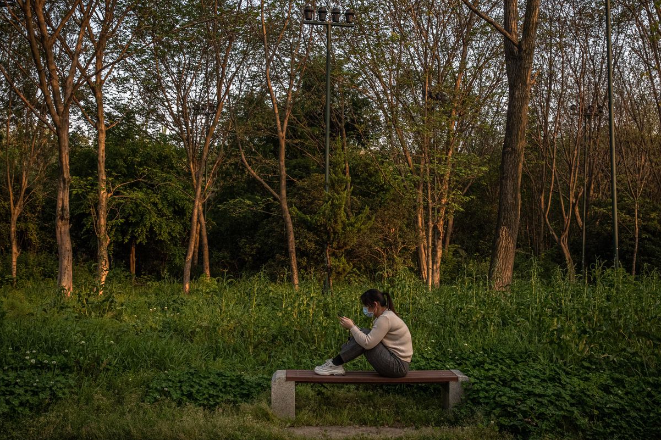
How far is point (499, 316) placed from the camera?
366 inches

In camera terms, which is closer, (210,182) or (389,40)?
(389,40)

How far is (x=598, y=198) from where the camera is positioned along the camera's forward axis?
30.5 metres

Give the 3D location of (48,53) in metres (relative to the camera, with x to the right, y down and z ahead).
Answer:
(-5.86, -3.47, 13.01)

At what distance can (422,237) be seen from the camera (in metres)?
20.4

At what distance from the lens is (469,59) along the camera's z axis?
811 inches

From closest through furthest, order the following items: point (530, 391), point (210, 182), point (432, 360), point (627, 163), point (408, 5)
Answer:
point (530, 391) → point (432, 360) → point (408, 5) → point (210, 182) → point (627, 163)

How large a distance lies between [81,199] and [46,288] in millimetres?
11056

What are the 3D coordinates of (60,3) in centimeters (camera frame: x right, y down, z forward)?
(-819, -659, 1900)

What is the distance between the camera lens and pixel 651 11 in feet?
59.5

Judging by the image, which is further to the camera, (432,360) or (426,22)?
(426,22)

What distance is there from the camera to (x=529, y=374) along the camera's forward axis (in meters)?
6.53

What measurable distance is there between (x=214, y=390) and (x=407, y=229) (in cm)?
1767

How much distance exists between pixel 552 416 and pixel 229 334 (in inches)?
184

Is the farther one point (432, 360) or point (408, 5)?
point (408, 5)

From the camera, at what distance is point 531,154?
103ft

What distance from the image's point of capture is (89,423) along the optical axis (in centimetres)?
580

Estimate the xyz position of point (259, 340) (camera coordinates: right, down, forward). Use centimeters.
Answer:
(-98, 166, 859)

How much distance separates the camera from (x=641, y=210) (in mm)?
27548

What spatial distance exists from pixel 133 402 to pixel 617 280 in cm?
786

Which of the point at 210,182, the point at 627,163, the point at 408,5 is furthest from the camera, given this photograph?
the point at 627,163

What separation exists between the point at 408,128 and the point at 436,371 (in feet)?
43.4

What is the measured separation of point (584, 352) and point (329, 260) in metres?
11.1
